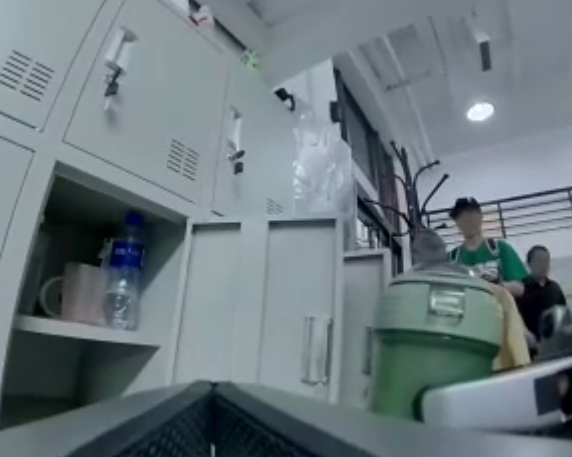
true distance pixel (67, 175) to pixel (470, 293) (centimetres) = 45.1
further back: pixel (400, 367) or pixel (51, 155) = pixel (51, 155)
the pale mug distance from lens (centimetres) = 40.1
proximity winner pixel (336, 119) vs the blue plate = not visible
